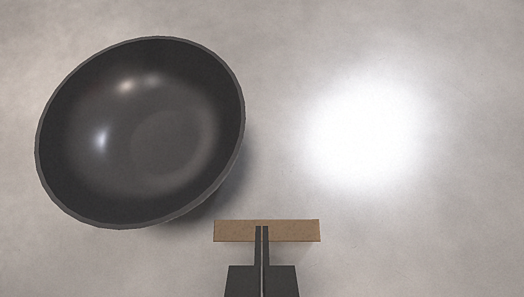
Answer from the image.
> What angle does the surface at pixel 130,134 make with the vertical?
86 degrees.
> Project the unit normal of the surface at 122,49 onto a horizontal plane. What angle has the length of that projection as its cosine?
8 degrees.
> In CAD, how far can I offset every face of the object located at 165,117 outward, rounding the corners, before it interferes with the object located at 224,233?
1.4 cm.
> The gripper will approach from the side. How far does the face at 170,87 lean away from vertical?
57 degrees.
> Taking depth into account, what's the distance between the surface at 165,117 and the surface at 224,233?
11.7 cm.
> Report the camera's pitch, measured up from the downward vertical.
20 degrees.
